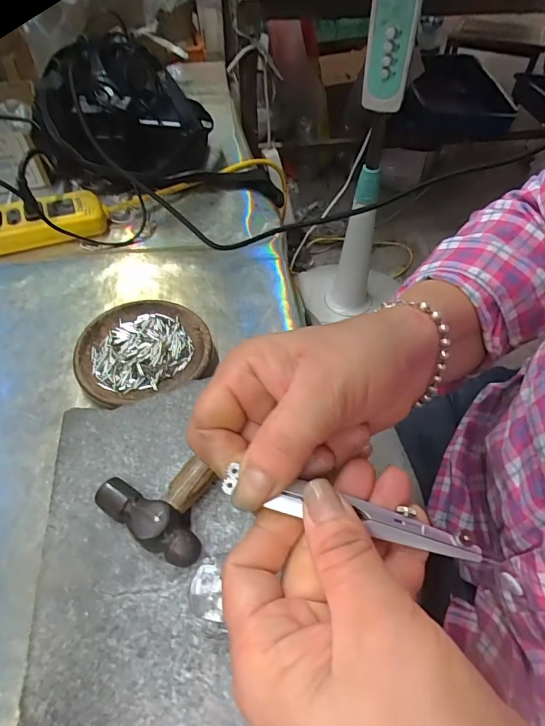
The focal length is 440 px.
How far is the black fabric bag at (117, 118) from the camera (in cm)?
56.4
